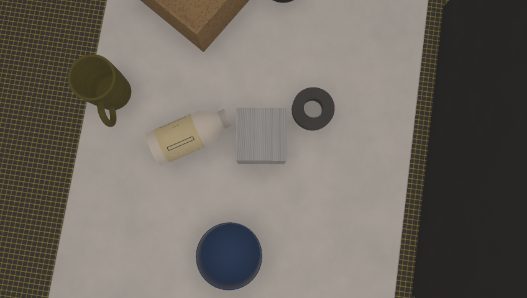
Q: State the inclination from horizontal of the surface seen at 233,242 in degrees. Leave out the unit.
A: 0
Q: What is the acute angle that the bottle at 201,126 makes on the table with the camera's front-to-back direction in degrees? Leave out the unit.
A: 64
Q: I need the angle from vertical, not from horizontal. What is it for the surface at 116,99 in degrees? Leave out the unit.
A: 2
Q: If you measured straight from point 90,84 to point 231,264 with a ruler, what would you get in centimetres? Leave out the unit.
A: 37.1
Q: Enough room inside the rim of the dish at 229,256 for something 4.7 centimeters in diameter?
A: yes
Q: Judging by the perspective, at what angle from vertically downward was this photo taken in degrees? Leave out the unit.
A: 6
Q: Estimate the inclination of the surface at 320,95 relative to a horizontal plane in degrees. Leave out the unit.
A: 1
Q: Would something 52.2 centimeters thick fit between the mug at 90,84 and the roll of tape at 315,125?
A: no
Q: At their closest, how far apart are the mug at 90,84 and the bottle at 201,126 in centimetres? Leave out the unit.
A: 5.1
